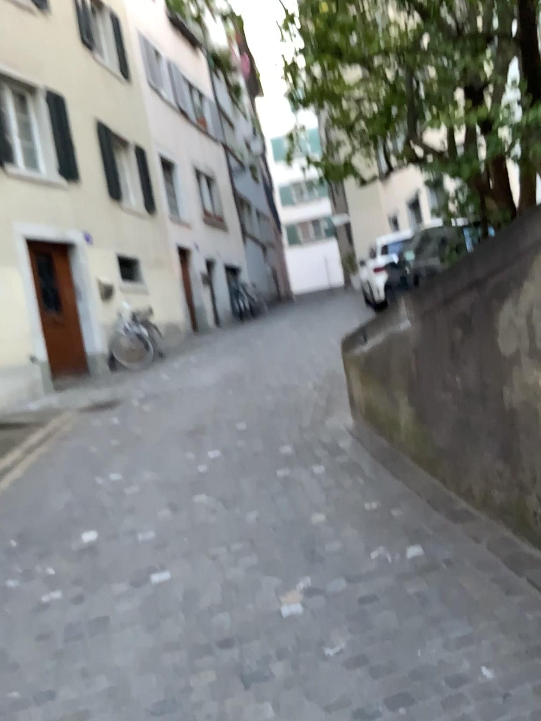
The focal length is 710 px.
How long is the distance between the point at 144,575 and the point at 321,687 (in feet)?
4.45

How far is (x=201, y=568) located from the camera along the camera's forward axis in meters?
3.49

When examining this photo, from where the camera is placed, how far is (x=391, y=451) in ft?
15.0

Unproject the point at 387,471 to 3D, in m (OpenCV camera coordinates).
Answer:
(0.70, 0.66, 4.31)

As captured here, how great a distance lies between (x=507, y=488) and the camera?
127 inches

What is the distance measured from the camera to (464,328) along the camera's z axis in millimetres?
3506

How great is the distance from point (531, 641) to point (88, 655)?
1708 millimetres

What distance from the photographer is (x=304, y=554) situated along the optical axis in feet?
11.3

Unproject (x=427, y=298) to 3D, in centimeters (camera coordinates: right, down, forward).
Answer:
(89, -35, 406)

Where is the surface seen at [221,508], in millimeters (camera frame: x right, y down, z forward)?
(-291, 875, 4269)

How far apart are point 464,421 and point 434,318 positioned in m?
0.62

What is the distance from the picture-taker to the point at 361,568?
10.4 ft

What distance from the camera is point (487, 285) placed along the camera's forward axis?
3.20 meters

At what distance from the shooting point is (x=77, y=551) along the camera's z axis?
398cm

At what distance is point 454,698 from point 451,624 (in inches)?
15.9

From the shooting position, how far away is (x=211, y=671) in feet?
8.69
